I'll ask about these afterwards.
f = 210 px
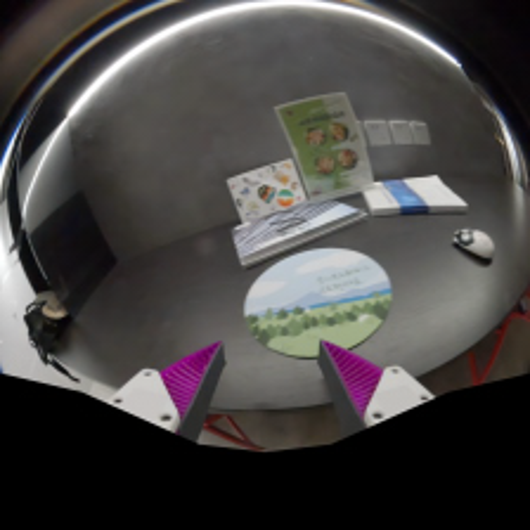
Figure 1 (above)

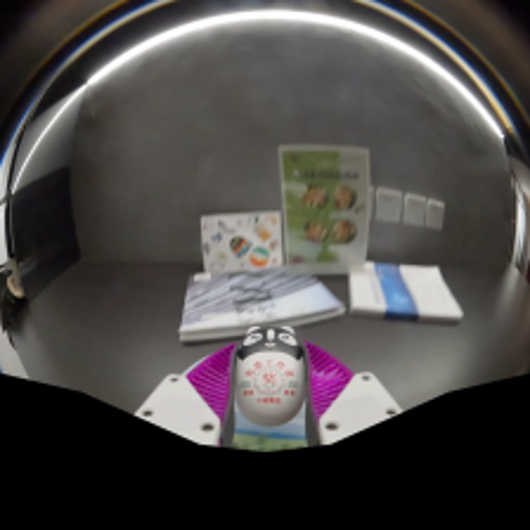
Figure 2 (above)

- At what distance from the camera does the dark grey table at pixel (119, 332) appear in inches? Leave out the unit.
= 12.4
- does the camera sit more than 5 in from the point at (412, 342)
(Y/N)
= Y.
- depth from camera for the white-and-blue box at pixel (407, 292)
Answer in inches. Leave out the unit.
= 15.4
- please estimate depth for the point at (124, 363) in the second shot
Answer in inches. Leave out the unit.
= 9.8
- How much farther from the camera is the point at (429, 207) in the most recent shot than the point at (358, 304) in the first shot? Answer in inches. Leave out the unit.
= 9.3
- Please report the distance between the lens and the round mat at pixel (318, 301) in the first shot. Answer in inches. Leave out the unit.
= 10.8
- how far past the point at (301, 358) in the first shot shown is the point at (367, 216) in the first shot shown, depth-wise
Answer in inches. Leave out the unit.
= 9.1
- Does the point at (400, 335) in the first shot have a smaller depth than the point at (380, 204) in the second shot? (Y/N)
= Y.
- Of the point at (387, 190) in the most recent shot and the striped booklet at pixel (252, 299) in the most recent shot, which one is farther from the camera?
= point at (387, 190) in the most recent shot
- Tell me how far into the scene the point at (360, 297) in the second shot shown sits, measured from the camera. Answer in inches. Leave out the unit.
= 15.4
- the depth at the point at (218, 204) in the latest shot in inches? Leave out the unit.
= 21.6
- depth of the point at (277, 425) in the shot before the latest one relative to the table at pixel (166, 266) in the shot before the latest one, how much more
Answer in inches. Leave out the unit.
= 13.2
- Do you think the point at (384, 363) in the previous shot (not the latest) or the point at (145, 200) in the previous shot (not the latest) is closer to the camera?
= point at (384, 363) in the previous shot (not the latest)
